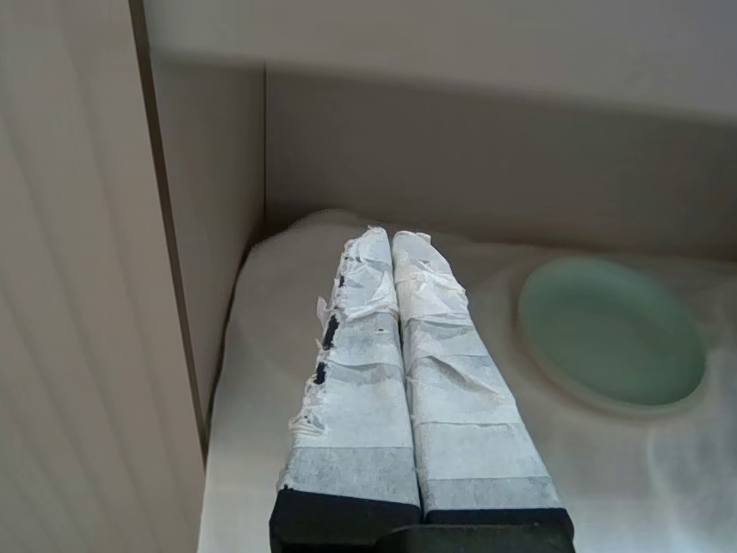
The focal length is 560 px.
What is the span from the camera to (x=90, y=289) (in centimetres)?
35.3

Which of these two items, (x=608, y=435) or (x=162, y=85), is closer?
(x=162, y=85)

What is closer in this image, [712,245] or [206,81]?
[206,81]

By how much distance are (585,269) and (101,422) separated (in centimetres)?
52.9

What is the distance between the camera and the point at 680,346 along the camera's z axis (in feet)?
1.987

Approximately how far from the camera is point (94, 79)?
10.30 inches

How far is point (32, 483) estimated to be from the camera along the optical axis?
0.534 meters

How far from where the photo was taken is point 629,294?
65.4 cm

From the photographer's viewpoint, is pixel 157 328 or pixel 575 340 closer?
pixel 157 328

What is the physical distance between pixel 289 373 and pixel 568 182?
42.8 centimetres

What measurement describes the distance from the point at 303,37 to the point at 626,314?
0.518 meters

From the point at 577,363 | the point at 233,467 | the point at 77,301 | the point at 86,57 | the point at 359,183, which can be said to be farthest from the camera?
the point at 359,183

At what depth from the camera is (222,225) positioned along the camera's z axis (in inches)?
19.39

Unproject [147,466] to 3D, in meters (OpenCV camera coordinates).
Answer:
(-0.200, 0.172, 0.499)

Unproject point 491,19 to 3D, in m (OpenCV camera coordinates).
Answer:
(0.055, -0.115, 0.255)

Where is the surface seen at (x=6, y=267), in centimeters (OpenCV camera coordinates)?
(-22.5, -0.6, 34.1)

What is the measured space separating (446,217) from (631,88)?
47.4cm

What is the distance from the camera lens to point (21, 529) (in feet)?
2.034

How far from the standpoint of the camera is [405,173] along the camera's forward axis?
28.20 inches

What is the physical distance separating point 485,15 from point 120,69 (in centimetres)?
16.8

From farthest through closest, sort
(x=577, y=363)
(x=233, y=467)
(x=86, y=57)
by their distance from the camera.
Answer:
1. (x=577, y=363)
2. (x=233, y=467)
3. (x=86, y=57)

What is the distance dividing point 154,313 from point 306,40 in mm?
203

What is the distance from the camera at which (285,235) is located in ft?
2.156
